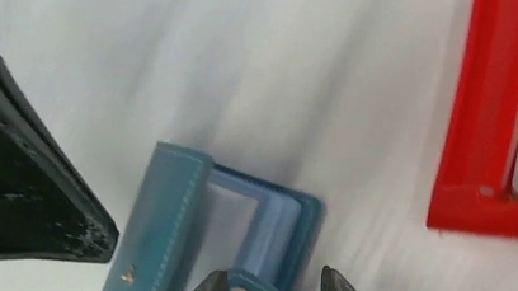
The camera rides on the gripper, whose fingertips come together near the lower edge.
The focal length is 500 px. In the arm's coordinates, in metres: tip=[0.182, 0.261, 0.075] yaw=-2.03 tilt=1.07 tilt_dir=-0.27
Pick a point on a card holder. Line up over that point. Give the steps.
Card holder: pixel (177, 234)
Going straight down, the gripper lands at: (325, 285)
Error right in the image ≈ -0.036 m
Error up in the image ≈ 0.016 m
Image right, in the arm's axes = (cos(yaw), sin(yaw)) = (cos(-2.03), sin(-2.03)) = (-0.443, -0.896)
Image up, in the arm's axes = (-sin(yaw), cos(yaw)) = (0.896, -0.443)
Move = error right * image right + error up * image up = -0.036 * (-0.443, -0.896) + 0.016 * (0.896, -0.443) = (0.030, 0.025) m
New position = tip + move = (0.182, 0.261) + (0.030, 0.025) = (0.212, 0.286) m
Distance to move = sqrt(0.030^2 + 0.025^2) = 0.039 m
Lined up before the move (within 0.02 m)? 0.039 >= 0.02, so no
